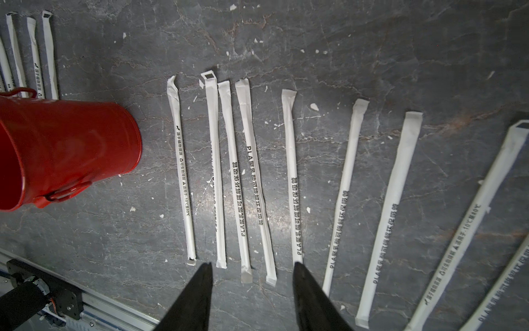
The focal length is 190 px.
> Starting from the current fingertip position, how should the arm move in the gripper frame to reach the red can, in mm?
left by 176 millimeters; up by 27 millimeters; forward by 100 millimeters
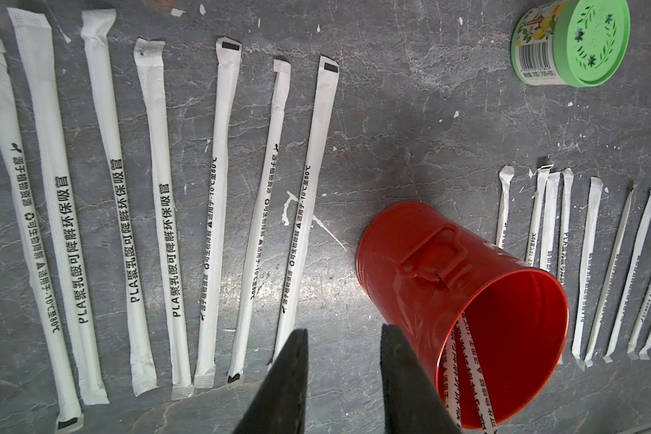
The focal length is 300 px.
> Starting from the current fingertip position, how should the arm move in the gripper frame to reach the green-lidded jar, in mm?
right by 162 millimeters; up by 72 millimeters; forward by 175 millimeters
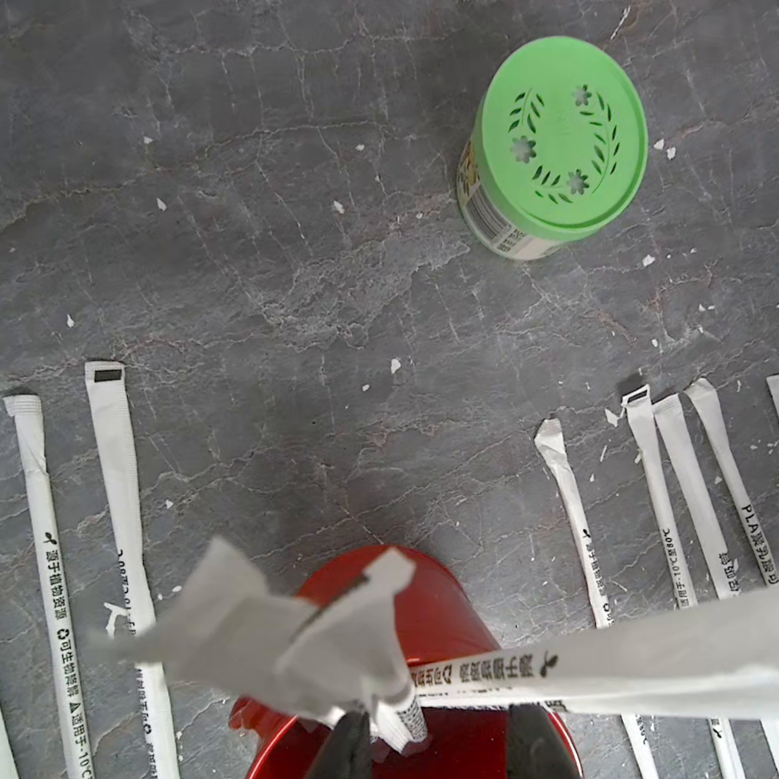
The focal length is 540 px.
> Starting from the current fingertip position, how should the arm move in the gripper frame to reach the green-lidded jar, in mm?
right by 42 millimeters; up by 84 millimeters; forward by 165 millimeters
